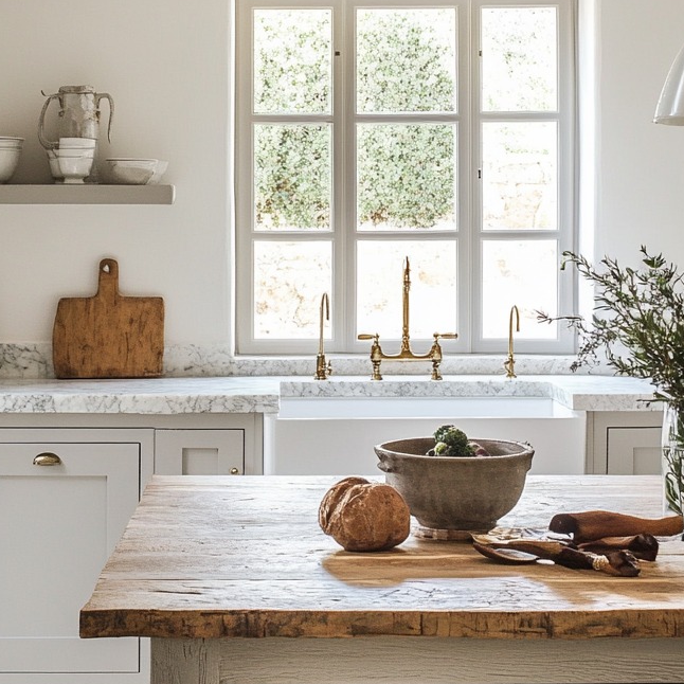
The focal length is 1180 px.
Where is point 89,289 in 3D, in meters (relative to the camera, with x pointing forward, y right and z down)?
(4.03, -0.88, -0.18)

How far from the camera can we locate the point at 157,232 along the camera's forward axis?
13.3ft

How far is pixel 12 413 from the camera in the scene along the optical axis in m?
3.40

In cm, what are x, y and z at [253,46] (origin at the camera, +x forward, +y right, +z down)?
(422, -32, -107)

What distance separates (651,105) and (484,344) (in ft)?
3.36

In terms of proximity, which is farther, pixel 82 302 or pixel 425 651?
pixel 82 302

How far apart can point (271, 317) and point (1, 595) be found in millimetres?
1416

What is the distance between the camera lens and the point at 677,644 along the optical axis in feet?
5.35

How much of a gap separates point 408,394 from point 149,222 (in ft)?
3.50

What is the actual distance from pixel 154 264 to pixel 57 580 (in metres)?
1.17

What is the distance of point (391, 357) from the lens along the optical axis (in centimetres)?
412

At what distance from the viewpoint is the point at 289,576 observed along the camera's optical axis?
5.63ft

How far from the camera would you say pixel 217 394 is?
3473 mm

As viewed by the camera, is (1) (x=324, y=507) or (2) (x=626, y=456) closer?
(1) (x=324, y=507)

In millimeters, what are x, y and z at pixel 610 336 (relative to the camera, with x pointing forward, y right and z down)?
(1854, 414, -10)

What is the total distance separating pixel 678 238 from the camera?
4.18 meters

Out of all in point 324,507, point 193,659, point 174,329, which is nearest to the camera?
point 193,659

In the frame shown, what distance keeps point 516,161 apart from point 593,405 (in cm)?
115

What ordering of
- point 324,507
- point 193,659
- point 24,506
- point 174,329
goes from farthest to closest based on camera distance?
point 174,329 → point 24,506 → point 324,507 → point 193,659

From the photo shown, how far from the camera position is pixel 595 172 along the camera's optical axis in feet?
13.7

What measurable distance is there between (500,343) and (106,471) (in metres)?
1.59

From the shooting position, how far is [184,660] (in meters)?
1.58

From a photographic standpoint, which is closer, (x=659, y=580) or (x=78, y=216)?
(x=659, y=580)
